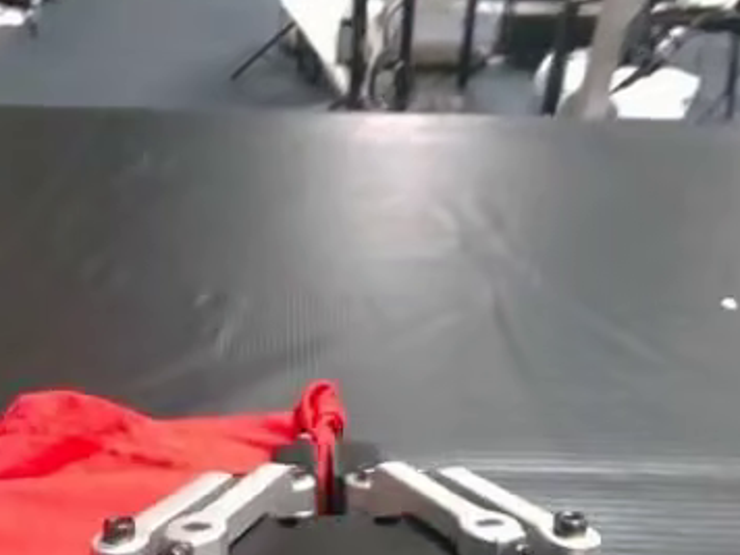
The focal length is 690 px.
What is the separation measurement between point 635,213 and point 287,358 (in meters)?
0.236

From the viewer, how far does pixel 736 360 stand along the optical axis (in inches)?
11.78

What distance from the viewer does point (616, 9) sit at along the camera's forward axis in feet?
4.870

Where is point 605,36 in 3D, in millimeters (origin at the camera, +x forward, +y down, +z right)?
(1531, -513, 496)

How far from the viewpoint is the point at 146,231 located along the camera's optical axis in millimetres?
355

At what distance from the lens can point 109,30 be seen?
13.238 ft

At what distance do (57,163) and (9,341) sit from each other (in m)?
0.187

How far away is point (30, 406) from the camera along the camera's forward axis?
222mm

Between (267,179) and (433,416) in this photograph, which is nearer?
(433,416)

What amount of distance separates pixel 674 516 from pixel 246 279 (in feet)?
0.647

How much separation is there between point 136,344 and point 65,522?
0.080 m

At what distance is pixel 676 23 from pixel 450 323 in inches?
48.73

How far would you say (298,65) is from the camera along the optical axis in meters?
3.483

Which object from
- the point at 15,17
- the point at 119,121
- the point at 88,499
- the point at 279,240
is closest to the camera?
the point at 88,499

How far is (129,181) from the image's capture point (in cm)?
40.2

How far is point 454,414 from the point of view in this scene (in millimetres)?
258

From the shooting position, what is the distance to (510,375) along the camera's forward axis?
279mm

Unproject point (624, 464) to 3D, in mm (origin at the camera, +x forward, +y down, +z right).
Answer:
(245, 64, 86)

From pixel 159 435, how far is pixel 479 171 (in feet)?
0.918

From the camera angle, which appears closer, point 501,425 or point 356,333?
point 501,425

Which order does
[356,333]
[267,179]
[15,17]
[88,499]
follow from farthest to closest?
1. [15,17]
2. [267,179]
3. [356,333]
4. [88,499]

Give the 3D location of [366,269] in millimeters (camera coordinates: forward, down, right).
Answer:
(338, -4, -3)

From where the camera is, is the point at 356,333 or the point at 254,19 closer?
the point at 356,333
